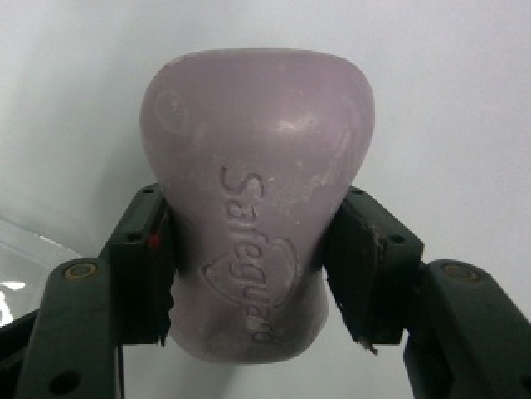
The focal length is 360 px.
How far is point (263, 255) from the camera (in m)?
0.074
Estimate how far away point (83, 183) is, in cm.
13.9
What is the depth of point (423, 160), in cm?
13.3
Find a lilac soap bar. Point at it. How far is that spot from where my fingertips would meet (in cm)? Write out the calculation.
Where the fingertips would meet: pixel (246, 223), depth ~ 11.4 cm
Lilac soap bar: pixel (258, 115), depth ~ 6.4 cm
Ahead = object depth - fingertip depth = 6.4 - 11.4 = -5.0 cm
Right of the fingertips ~ -0.2 cm
Down from the fingertips ~ -2.2 cm
Straight-line distance = sqrt(ahead**2 + right**2 + down**2) = sqrt((-5.0)**2 + (-0.2)**2 + (-2.2)**2) = 5.5 cm
